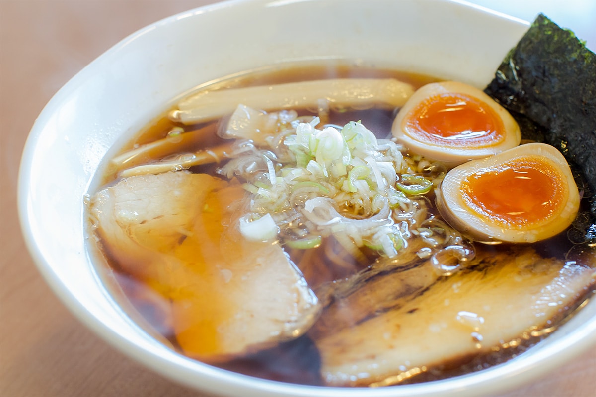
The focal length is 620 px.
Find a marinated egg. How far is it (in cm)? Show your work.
Location: (510, 196)
Opposite edges: (437, 204), (576, 187)
Size in the image = √((576 − 437)² + (204 − 187)²) = 140 px
Physical size ≈ 5.0 cm
Distance = focal length × physical size ÷ size in the image = 620 × 5.0 ÷ 140 = 22.1 cm
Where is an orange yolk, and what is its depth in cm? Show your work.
Location: (455, 121)
Opposite edges: (406, 118), (503, 127)
Size in the image = √((503 − 406)² + (127 − 118)²) = 97 px
Physical size ≈ 4.0 cm
Distance = focal length × physical size ÷ size in the image = 620 × 4.0 ÷ 97 = 25.6 cm
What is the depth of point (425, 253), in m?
0.210
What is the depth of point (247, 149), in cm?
25.0
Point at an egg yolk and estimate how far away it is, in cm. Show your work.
Location: (515, 192)
Opposite edges: (462, 193), (563, 190)
Size in the image = √((563 − 462)² + (193 − 190)²) = 101 px
Physical size ≈ 3.6 cm
Distance = focal length × physical size ÷ size in the image = 620 × 3.6 ÷ 101 = 22.1 cm
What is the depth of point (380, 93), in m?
0.275
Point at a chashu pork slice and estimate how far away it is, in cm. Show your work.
Location: (203, 262)
Opposite edges: (112, 185), (294, 337)
Size in the image = √((294 − 112)² + (337 − 185)²) = 237 px
Physical size ≈ 8.0 cm
Distance = focal length × physical size ÷ size in the image = 620 × 8.0 ÷ 237 = 20.9 cm
